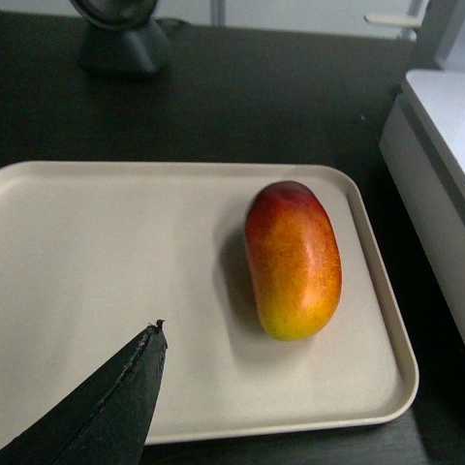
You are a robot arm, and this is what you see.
Measured at the fingertips, my distance to the dark red mango is 125 mm.
From the fingertips, the distance to the beige tray comes to 233 mm.
